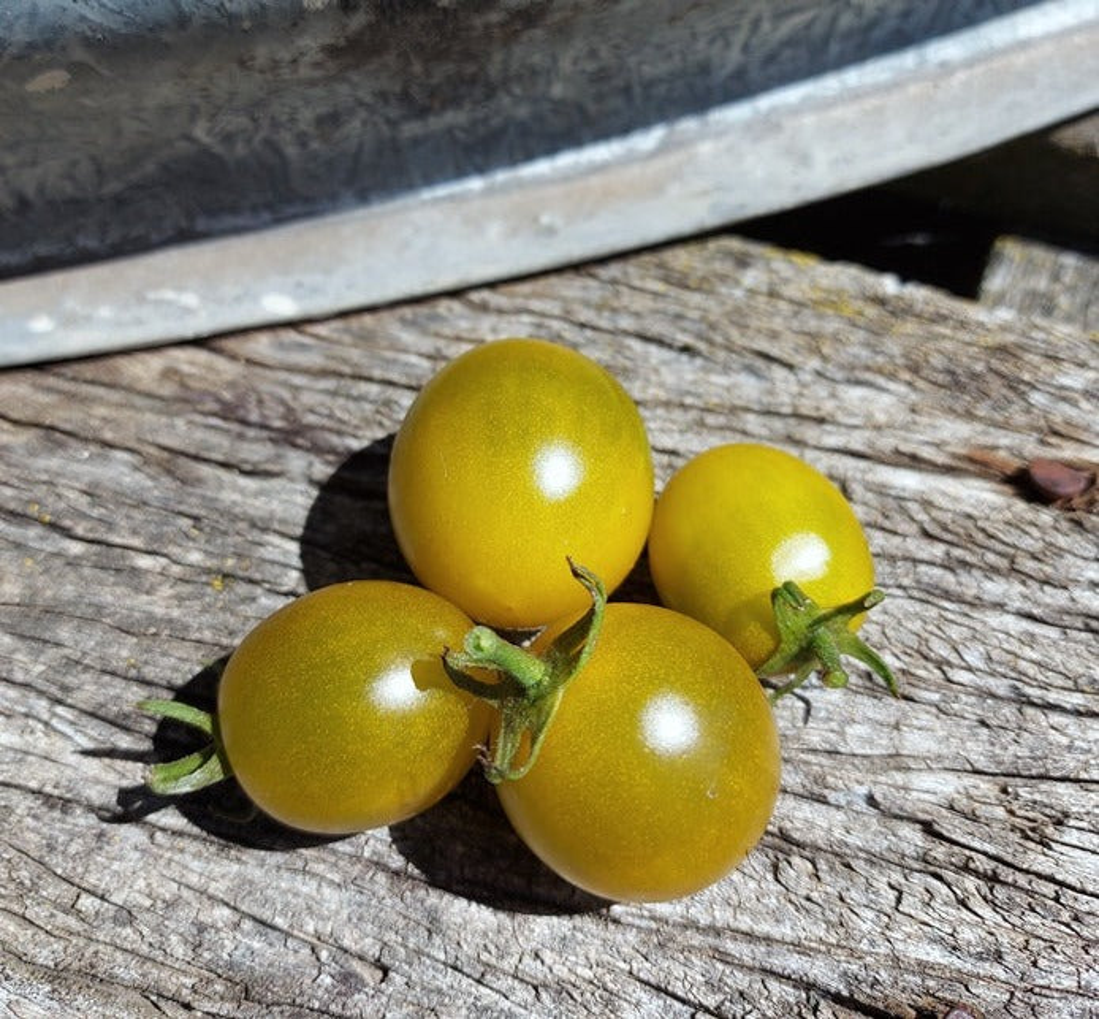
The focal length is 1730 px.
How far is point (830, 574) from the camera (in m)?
0.168
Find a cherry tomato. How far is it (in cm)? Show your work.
Position in the image: (650, 763)
Edge pixels: (602, 896), (700, 623)
Size in pixels = sqrt((700 - 602)^2 + (896 - 623)^2) = 290 px
Physical size: about 2.6 cm
Depth = focal length * physical size / size in pixels = 1730 * 2.6 / 290 = 15.5 cm
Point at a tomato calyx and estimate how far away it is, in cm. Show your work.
Position in the image: (526, 680)
Edge pixels: (485, 775), (591, 572)
Size in pixels = sqrt((591 - 485)^2 + (775 - 572)^2) = 229 px
Physical size: about 2.0 cm
Depth = focal length * physical size / size in pixels = 1730 * 2.0 / 229 = 15.1 cm
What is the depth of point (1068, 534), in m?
0.191
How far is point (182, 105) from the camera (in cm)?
18.6
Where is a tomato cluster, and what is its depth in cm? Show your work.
Position in the image: (596, 675)
Edge pixels: (152, 770), (868, 555)
Size in pixels = sqrt((868 - 152)^2 + (770 - 555)^2) = 748 px
Physical size: about 7.0 cm
Depth = focal length * physical size / size in pixels = 1730 * 7.0 / 748 = 16.2 cm
